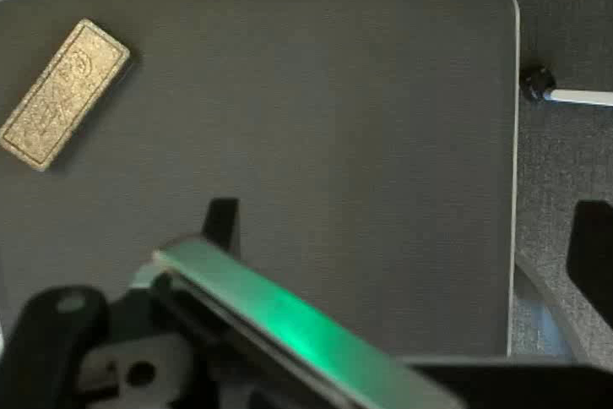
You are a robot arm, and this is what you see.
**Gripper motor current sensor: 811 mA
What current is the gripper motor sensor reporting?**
The gripper motor sensor reports 811 mA.

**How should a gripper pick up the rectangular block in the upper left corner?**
Grip it across its narrow sides.

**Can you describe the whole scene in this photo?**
A gold or tan rectangular block with a patterned face lies at the upper left of a flat, dark grey surface with a pale edge. Black gripper parts fill the bottom of the view, along with a bar that glows green. Beyond the surface's right edge there is grey textured flooring and a white rod with a black end.

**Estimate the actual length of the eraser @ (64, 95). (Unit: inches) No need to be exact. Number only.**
5

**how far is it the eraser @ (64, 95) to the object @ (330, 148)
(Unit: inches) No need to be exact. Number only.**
9

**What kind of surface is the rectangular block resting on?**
A flat, dark grey surface.

